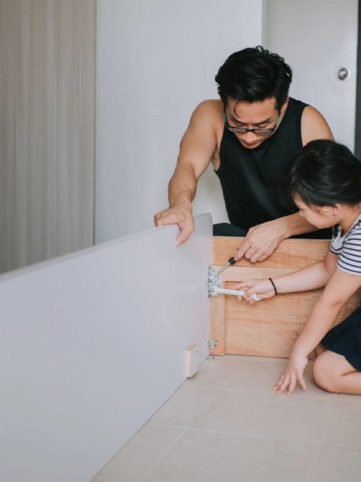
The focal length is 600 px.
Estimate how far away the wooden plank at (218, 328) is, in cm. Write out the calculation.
Opposite edges: (218, 295), (218, 355)
True size: about 17.8 cm
Size in pixels = 355 - 295 = 60 px
Depth = focal length * true size / size in pixels = 600 * 17.8 / 60 = 178.0 cm
